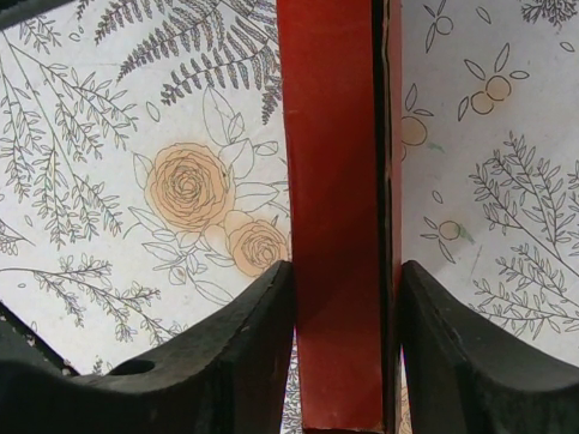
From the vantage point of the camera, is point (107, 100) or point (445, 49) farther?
point (107, 100)

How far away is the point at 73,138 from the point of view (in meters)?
0.242

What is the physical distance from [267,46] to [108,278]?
0.131 metres

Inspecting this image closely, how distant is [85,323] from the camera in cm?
26.2

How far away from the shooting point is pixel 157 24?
220 mm

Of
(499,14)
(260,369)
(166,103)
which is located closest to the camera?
(260,369)

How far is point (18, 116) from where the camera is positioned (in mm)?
247

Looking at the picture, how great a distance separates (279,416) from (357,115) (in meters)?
0.072

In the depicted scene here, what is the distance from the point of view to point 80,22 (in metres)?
0.229

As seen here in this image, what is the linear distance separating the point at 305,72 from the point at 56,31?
15.7 cm

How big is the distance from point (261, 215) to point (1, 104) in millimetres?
130

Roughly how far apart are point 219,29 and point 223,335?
157mm

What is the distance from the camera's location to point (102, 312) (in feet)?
0.848

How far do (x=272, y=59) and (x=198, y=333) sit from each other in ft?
0.471

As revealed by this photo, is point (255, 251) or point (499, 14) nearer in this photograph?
point (499, 14)

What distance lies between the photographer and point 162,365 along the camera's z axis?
0.078 meters

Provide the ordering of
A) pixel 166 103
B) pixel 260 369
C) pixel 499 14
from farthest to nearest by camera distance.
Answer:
pixel 166 103 > pixel 499 14 > pixel 260 369

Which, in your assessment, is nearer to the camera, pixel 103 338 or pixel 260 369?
pixel 260 369

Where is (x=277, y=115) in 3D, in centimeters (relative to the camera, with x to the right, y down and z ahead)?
(-0.4, -4.2, 21.5)

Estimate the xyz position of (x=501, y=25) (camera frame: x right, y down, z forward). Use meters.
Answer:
(0.079, -0.071, 0.184)

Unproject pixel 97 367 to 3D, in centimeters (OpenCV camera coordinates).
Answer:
(-9.3, 7.4, 26.6)

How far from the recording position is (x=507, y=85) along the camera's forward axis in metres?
0.188

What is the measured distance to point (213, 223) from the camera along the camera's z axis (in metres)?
0.233
